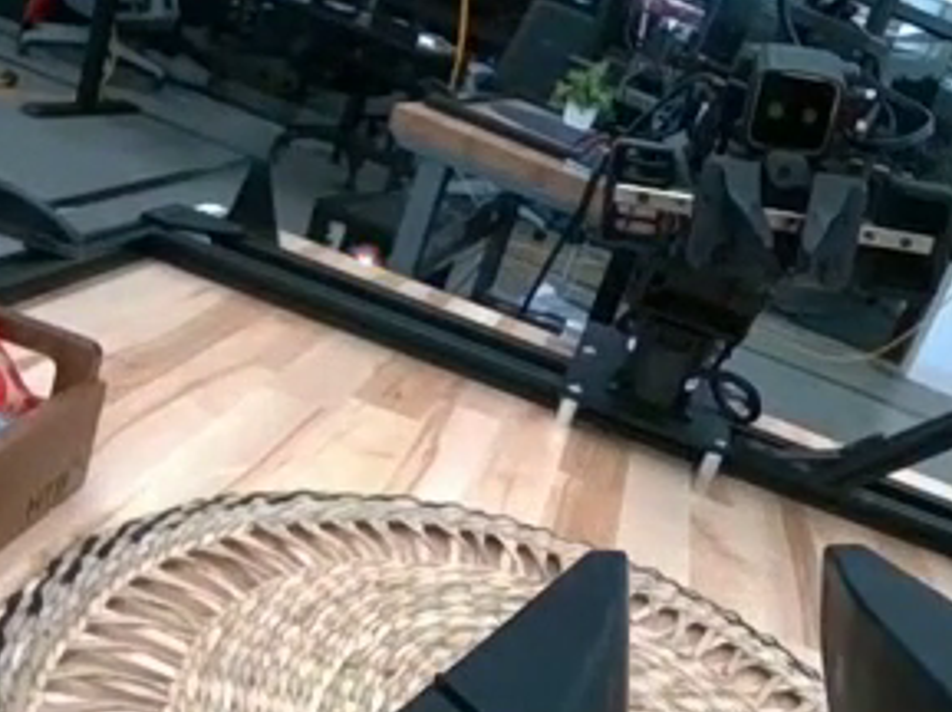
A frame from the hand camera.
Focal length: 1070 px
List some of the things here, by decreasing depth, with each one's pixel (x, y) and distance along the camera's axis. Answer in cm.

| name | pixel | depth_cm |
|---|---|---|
| black office chair | [551, 37] | 430.3 |
| potted plant | [581, 97] | 266.7 |
| wooden desk | [443, 143] | 192.4 |

